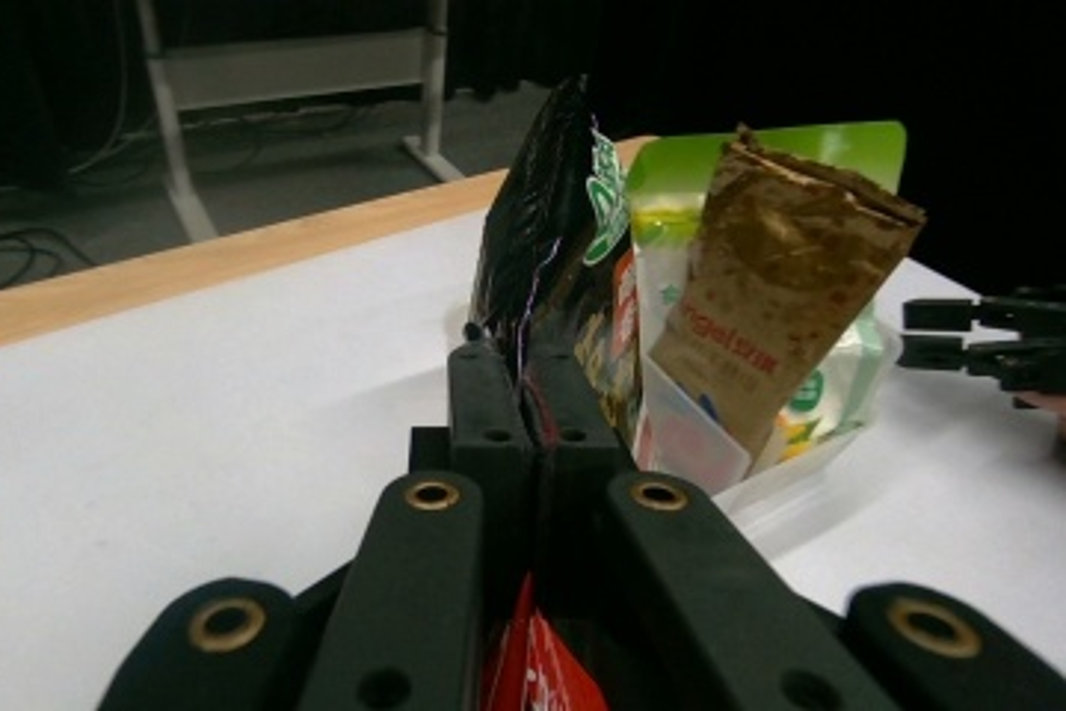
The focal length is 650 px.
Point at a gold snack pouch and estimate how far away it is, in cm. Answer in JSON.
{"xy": [806, 232], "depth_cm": 27.3}
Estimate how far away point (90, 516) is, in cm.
33.5
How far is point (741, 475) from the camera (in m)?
0.328
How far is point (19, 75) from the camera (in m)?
1.322
